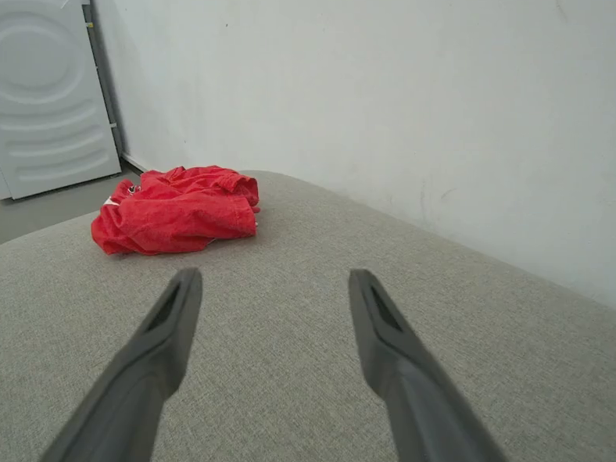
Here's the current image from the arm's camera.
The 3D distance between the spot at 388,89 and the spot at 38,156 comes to 1.41 metres.
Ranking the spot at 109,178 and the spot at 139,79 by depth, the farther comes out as the spot at 109,178.
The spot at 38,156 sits 1.39 metres from the camera.
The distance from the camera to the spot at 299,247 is 0.39 metres.
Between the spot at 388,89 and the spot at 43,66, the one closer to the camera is the spot at 388,89.
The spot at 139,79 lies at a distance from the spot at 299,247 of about 1.19 metres.
